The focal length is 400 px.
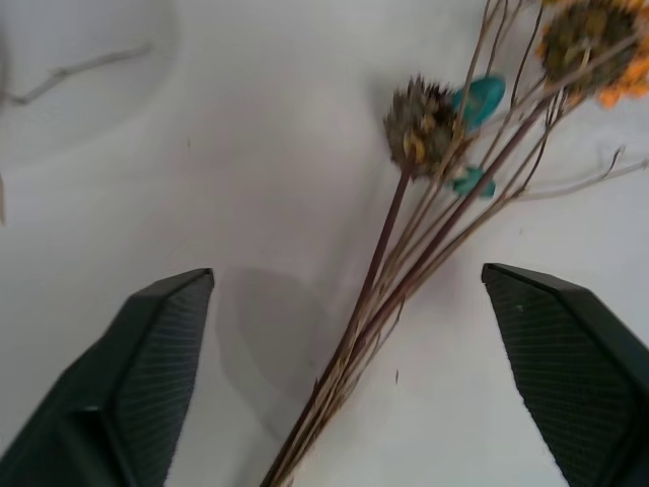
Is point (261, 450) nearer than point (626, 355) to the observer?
No

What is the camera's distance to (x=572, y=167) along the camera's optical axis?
141 millimetres

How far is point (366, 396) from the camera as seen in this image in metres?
0.112

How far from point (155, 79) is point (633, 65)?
154mm

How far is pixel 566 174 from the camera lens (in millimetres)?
140

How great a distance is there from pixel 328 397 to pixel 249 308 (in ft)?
0.108

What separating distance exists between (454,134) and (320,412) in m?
0.087

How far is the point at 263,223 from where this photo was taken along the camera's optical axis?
12.4 centimetres

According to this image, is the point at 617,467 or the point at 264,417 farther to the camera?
the point at 264,417

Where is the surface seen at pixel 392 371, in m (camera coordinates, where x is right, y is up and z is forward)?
(0.021, -0.037, 0.113)

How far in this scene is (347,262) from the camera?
0.405ft

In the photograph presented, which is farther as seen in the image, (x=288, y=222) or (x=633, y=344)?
(x=288, y=222)

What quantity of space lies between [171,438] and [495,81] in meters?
0.127

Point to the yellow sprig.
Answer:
[407,273]

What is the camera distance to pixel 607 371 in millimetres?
62

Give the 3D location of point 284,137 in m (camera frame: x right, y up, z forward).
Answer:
(-0.011, 0.035, 0.133)

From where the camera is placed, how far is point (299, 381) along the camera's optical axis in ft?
0.368

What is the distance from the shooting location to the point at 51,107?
0.407 ft
